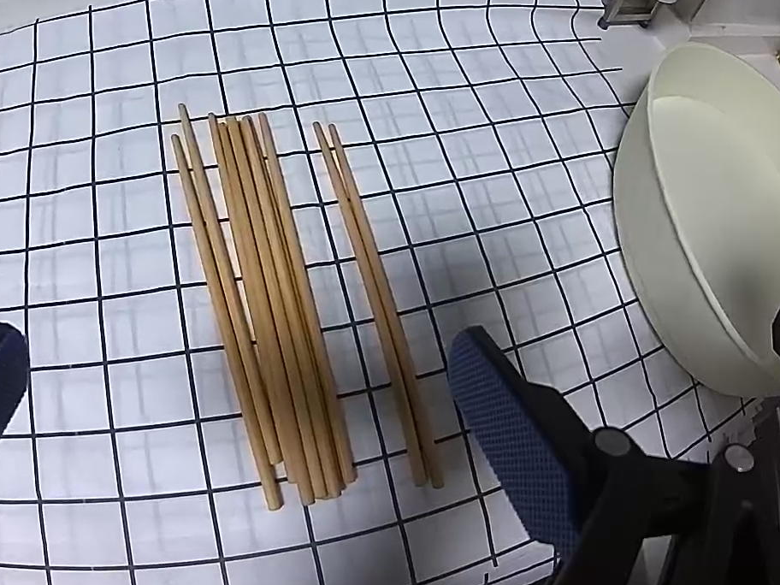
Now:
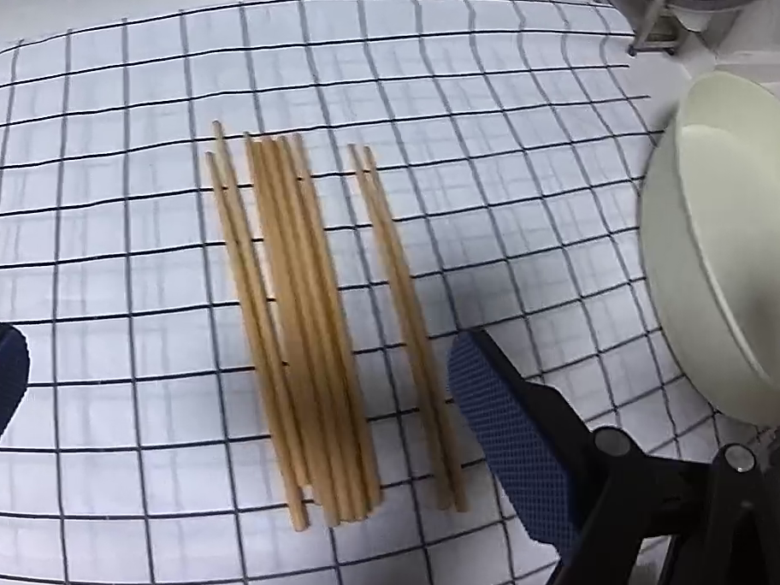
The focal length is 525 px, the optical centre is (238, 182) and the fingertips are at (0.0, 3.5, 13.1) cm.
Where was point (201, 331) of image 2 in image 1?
[170, 312]
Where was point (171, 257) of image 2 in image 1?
[139, 240]
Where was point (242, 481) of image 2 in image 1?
[215, 461]
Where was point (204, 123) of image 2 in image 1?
[170, 106]
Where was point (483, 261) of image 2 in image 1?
[453, 235]
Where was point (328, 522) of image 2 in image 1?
[303, 500]
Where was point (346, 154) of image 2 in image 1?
[312, 132]
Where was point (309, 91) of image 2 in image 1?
[273, 71]
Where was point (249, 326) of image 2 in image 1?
[217, 305]
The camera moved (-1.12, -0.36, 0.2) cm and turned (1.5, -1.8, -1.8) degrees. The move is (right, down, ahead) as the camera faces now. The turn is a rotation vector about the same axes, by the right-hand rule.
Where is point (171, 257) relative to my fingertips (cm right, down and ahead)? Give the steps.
Match in image 1: (139, 240)
Lens distortion: too large to triangulate
Depth by eye ≈ 30.8 cm
Right of the camera = (x - centre x) × depth / focal length = (171 - 238) × 30.8 / 525 = -3.9 cm
Down from the camera = (y - centre y) × depth / focal length = (257 - 182) × 30.8 / 525 = 4.4 cm
Offset = (right, down, depth) - fingertips = (-3.9, 4.4, 30.8) - (0.0, 3.5, 13.1) = (-3.9, 0.9, 17.7) cm
Is that point where the fingertips would close? no
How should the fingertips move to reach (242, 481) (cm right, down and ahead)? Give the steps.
Match in image 1: (215, 461)
Lens distortion: too large to triangulate
Depth by eye ≈ 23.7 cm
Right of the camera ≈ 0.2 cm
Down from the camera ≈ 15.3 cm
Offset = (right, down, depth) - fingertips = (0.2, 15.3, 23.7) - (0.0, 3.5, 13.1) = (0.2, 11.8, 10.6) cm
Is that point where the fingertips would close? no
